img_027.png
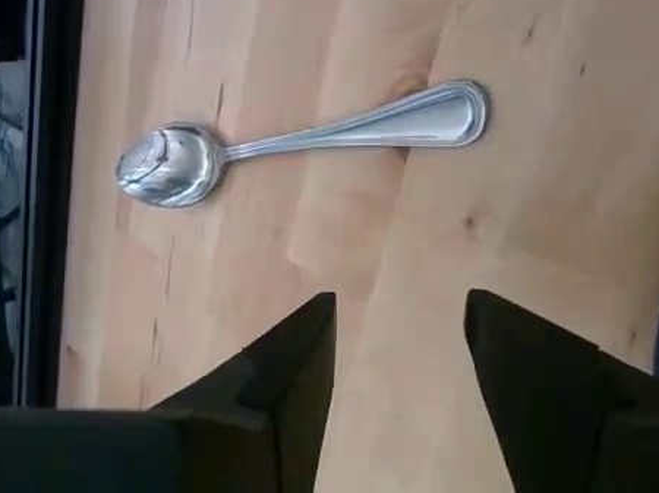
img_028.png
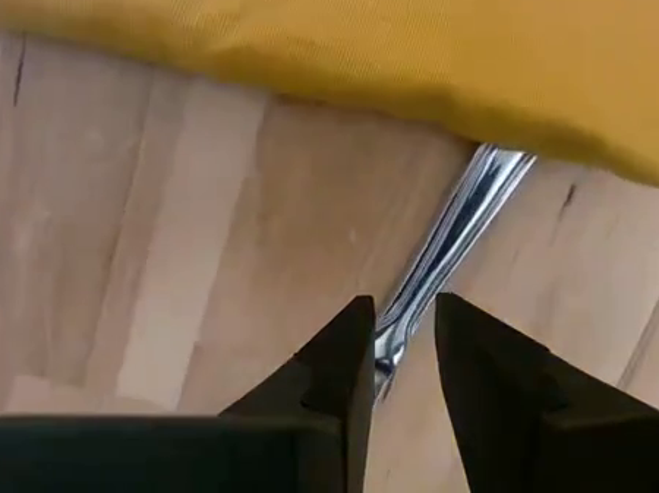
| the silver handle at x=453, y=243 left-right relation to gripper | Right |
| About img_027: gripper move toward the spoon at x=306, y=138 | 3 cm left; 3 cm up; 9 cm forward |
